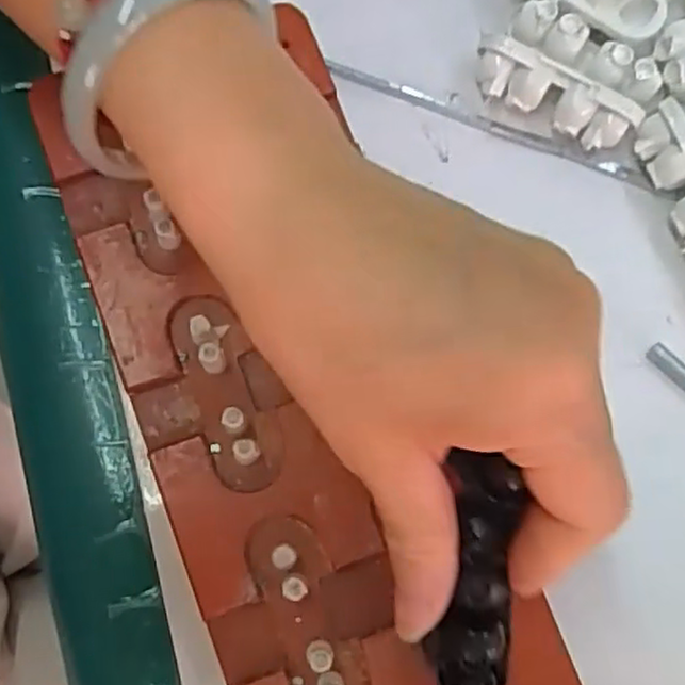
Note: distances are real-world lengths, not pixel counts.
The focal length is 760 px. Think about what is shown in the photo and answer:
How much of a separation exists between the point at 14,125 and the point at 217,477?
0.15 metres

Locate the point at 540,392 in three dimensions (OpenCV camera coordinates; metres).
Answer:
(0.040, 0.011, 0.154)

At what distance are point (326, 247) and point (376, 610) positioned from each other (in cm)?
11.8

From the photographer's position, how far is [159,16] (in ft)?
0.57

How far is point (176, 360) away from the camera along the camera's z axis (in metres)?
0.24

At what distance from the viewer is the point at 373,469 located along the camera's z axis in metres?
0.18

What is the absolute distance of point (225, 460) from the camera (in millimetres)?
235

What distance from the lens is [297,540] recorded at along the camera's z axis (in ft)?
0.75

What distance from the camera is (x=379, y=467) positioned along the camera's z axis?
182 millimetres

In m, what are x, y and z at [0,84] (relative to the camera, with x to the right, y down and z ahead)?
(-0.123, -0.091, 0.279)

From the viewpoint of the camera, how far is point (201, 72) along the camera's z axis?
0.17 meters

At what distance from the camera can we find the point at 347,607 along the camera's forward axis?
22.6 cm

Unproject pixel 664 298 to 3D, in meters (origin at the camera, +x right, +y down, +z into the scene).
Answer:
(0.113, -0.014, 0.274)

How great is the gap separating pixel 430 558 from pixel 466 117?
170 mm

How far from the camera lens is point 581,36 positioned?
0.28 m
